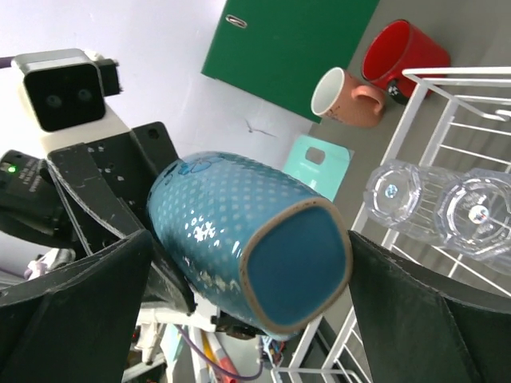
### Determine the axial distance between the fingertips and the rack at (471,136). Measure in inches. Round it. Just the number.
8

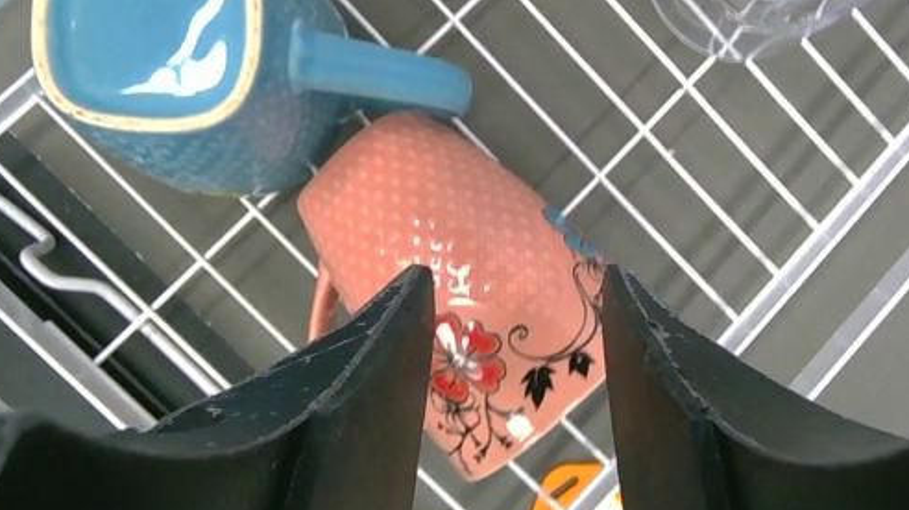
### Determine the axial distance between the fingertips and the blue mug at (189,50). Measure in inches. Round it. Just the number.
2

